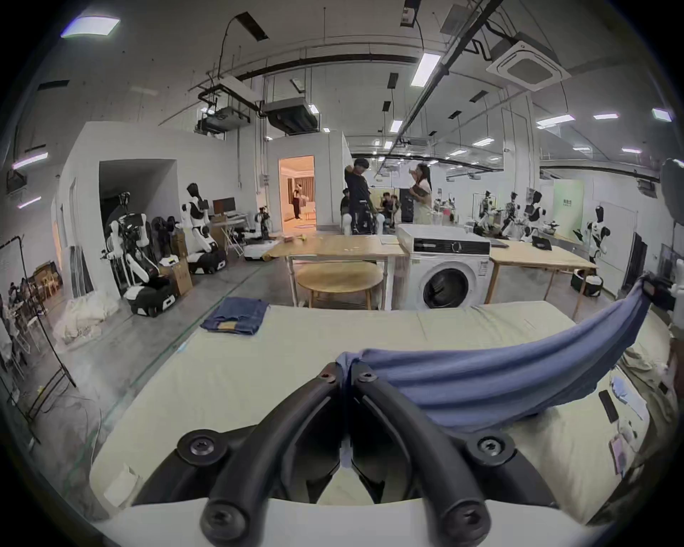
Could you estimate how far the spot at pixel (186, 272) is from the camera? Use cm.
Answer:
approximately 232.6 centimeters
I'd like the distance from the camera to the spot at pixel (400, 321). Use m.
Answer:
approximately 0.847 meters
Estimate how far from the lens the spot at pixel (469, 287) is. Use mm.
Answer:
approximately 1259 millimeters
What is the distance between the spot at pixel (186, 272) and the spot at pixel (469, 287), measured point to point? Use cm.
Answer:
approximately 329.3 centimeters
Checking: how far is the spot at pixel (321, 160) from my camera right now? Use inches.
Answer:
approximately 211.4 inches
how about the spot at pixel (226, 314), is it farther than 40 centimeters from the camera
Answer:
yes
